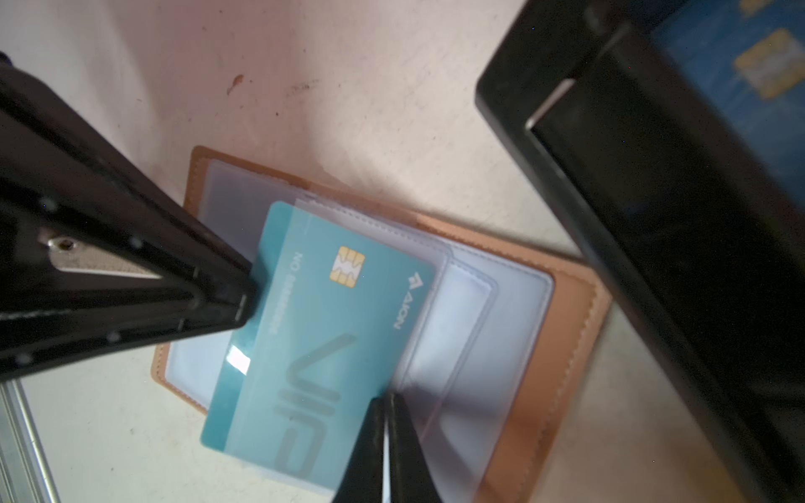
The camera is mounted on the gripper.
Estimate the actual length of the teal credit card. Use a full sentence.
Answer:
The span of the teal credit card along its longest direction is 81 mm.
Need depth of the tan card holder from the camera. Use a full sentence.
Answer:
Seen from the camera, the tan card holder lies at a depth of 82 mm.
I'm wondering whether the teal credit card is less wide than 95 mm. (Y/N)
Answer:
Y.
